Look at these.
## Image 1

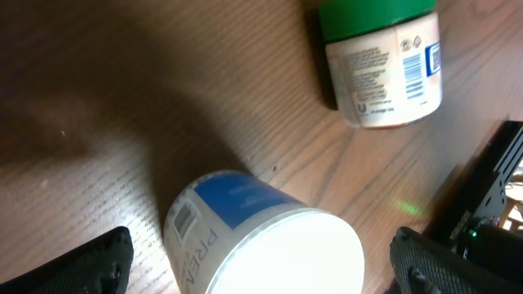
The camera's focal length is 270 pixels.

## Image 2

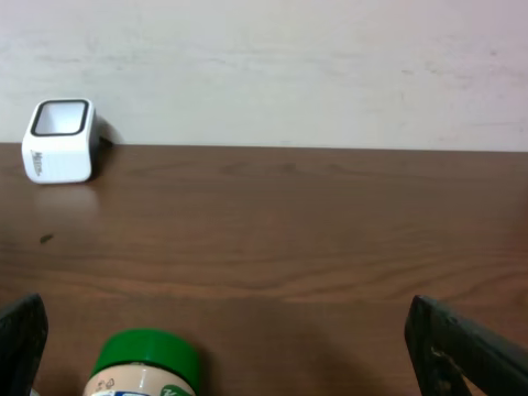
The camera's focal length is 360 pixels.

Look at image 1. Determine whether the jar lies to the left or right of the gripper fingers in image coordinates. right
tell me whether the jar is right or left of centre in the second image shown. left
